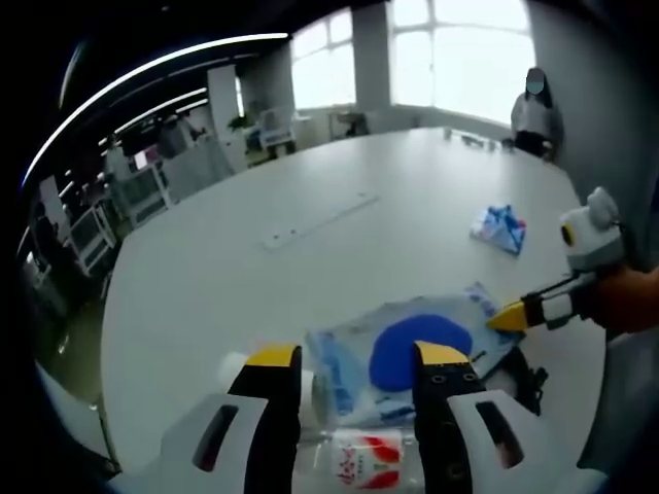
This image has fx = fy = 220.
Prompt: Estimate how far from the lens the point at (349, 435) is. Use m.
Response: Somewhere near 0.117 meters.

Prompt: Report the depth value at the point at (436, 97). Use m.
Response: It's 1.856 meters away.

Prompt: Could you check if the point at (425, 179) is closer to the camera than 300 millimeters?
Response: No

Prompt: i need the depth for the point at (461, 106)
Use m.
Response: Approximately 1.716 meters.

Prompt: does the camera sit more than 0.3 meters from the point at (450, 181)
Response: Yes

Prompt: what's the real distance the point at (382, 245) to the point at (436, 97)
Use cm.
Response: I get 246.6 centimeters.

